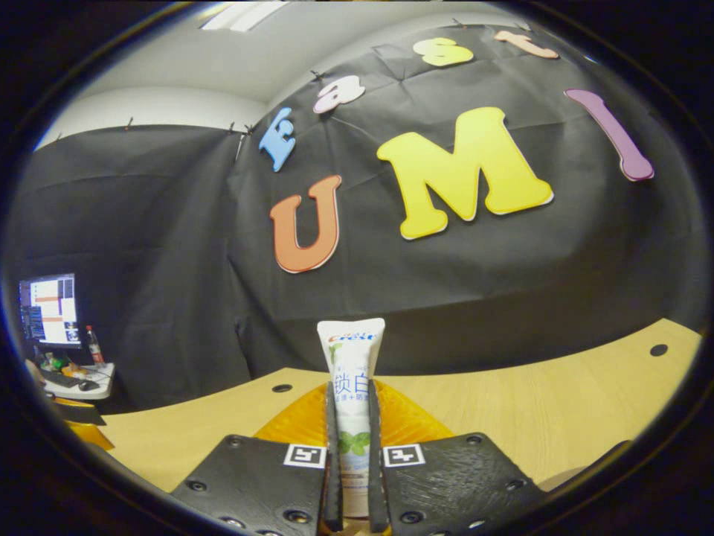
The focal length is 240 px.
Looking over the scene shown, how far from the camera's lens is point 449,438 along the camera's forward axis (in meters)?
0.062

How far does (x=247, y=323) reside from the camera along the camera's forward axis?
945 millimetres

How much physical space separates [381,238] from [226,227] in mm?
889

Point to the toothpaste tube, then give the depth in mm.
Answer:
(352, 350), 142 mm

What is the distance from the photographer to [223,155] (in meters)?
1.131

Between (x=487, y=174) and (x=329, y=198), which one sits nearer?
(x=487, y=174)

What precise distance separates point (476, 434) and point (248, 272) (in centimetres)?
101.7

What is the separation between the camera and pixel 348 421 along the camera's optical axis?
0.092 metres

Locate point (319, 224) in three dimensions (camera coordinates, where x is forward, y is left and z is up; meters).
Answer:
(0.736, 0.119, 0.157)

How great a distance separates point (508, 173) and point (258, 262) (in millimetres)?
924

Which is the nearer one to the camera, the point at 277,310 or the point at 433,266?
the point at 433,266

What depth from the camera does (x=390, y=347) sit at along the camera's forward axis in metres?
0.556

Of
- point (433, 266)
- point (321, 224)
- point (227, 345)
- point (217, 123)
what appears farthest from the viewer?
point (217, 123)

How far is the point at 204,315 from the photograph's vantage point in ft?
2.837

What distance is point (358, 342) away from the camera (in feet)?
0.490

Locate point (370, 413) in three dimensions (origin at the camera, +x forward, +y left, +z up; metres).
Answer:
(0.094, -0.007, -0.079)

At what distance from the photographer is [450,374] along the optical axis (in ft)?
1.460

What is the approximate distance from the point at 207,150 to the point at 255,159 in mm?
407
